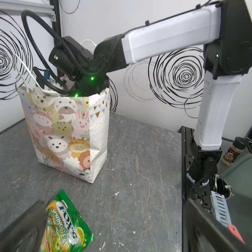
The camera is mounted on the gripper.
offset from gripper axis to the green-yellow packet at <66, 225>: left 0.109 m and down 0.251 m
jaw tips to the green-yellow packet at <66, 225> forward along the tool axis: 0.131 m
